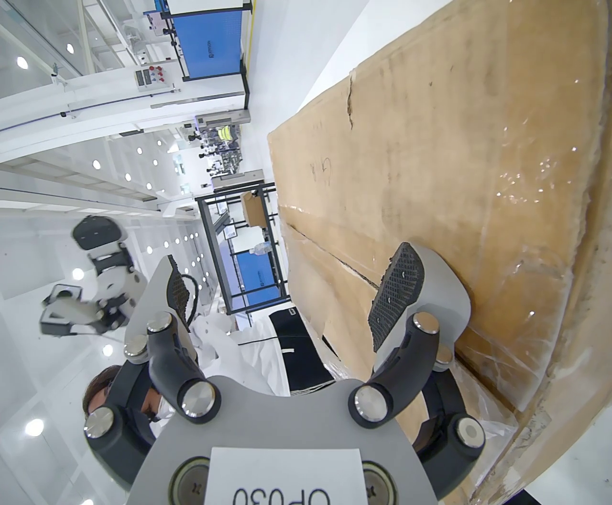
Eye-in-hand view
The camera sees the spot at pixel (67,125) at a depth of 3.17 meters.
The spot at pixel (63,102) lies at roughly 3.08 meters from the camera.
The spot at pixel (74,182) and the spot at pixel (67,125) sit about 1.52 meters from each other.
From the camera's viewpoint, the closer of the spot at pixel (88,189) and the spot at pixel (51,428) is the spot at pixel (51,428).
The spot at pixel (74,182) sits 4.27 meters from the camera.
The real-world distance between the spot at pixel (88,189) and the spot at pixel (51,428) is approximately 4.21 meters.
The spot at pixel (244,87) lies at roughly 3.98 meters from the camera.
